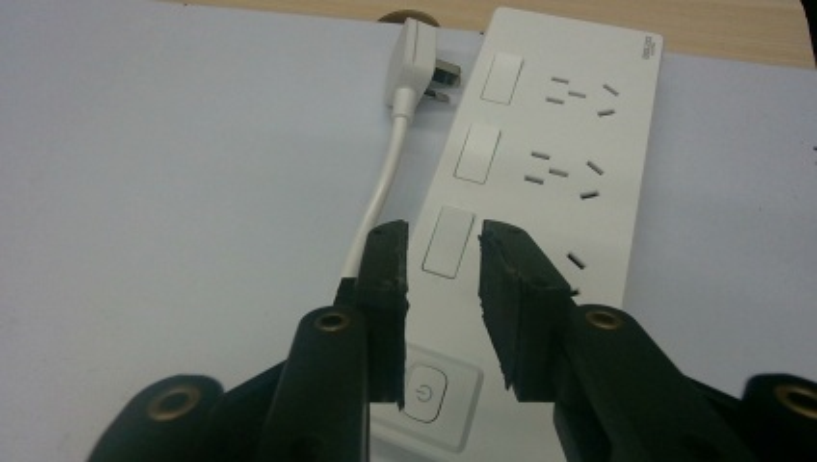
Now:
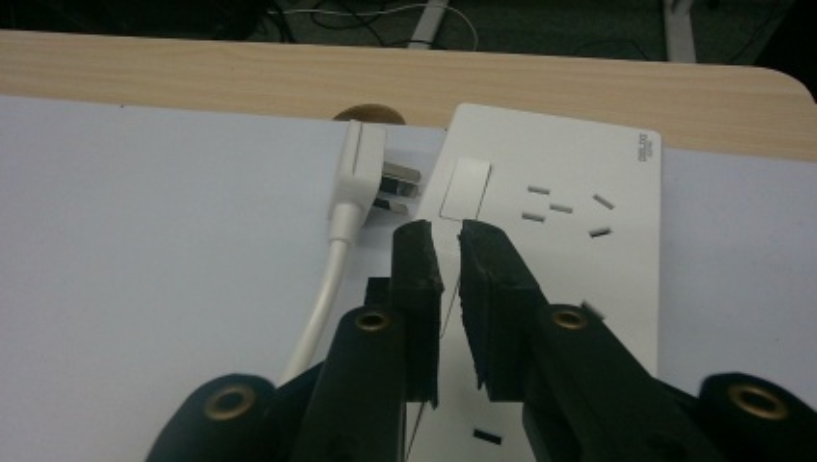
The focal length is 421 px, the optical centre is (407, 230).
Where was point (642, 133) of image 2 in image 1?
[648, 36]
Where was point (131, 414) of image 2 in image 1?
[246, 245]
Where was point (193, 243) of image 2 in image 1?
[272, 123]
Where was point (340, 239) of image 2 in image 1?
[401, 115]
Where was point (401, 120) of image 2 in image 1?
[437, 24]
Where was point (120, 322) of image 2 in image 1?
[224, 182]
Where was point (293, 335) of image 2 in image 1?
[363, 192]
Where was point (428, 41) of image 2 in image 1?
out of view
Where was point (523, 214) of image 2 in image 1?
[546, 98]
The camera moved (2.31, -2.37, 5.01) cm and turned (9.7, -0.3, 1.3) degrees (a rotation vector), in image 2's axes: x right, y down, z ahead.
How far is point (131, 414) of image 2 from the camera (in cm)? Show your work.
Same point in image 1: (246, 245)
Lens distortion: small
With the camera's turn undone = (246, 245) rotated by (-9.7, 0.3, -1.3) degrees = (246, 321)
Disparity in x = 246 - 131 = 115 px
Pixels from centre = 246 - 407 = -161 px
Depth = (focal length * move right - pixels from centre * move ahead) / disparity = (421 * 2.31 - (-161) * 5.01) / 115 = (972.51 - (-806.61)) / 115 = 1779.12 / 115 = 15.5 cm
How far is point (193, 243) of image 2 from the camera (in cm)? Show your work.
Same point in image 1: (272, 123)
Lens distortion: small
With the camera's turn undone = (272, 123) rotated by (-9.7, 0.3, -1.3) degrees = (277, 199)
Disparity in x = 277 - 193 = 84 px
Pixels from centre = 277 - 407 = -130 px
Depth = (focal length * move right - pixels from centre * move ahead) / disparity = (421 * 2.31 - (-130) * 5.01) / 84 = (972.51 - (-651.3)) / 84 = 1623.81 / 84 = 19.3 cm
